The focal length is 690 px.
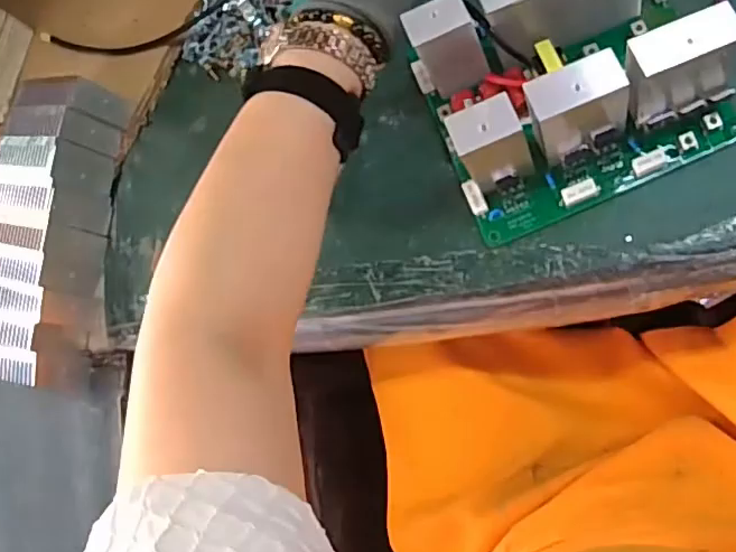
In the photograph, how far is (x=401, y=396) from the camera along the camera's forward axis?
22.62 inches

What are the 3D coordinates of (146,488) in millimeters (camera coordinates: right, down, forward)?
(-85, 82, 246)

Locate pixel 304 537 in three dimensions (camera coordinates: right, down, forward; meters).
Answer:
(-0.026, 0.101, 0.251)

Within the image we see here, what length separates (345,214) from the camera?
486mm

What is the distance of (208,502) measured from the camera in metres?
0.244

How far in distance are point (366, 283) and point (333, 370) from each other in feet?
1.381

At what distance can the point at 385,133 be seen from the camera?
1.580 ft

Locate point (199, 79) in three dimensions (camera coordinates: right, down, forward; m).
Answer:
(-0.141, -0.159, 0.540)

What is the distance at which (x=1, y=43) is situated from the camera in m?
0.586

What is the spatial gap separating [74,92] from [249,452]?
0.339m

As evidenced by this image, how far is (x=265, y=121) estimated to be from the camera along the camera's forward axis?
361 millimetres

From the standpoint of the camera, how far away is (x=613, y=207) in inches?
16.83

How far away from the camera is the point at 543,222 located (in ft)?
1.435

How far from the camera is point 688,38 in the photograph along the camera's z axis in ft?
1.112
